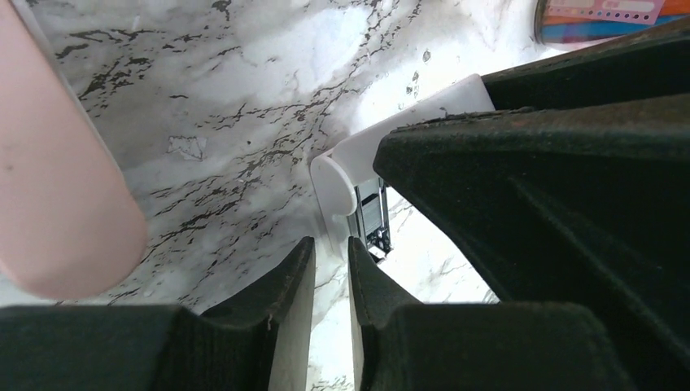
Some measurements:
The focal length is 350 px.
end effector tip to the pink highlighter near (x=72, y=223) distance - 10cm.
